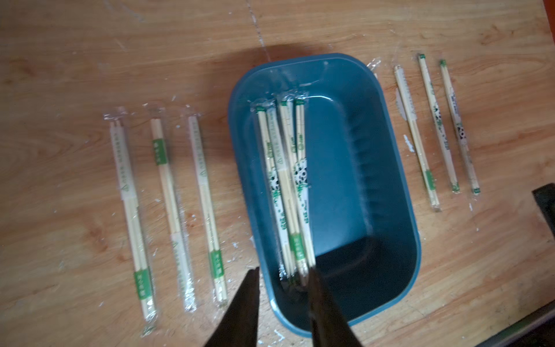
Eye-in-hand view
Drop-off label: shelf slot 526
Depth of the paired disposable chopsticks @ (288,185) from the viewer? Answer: 0.235 metres
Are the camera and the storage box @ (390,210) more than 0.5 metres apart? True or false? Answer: False
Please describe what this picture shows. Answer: A blue plastic bin holding some thin wrapped sticks sits on a wooden surface, with more wrapped sticks laid out on both sides of it.
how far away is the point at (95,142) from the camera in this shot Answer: 0.208 metres
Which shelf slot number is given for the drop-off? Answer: Slot 526
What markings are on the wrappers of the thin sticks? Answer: The clear wrappers have green printed markings and bands on them.
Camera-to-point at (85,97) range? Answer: 0.209 metres
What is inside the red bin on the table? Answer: The bin is blue rather than red, and it holds several thin wrapped sticks.
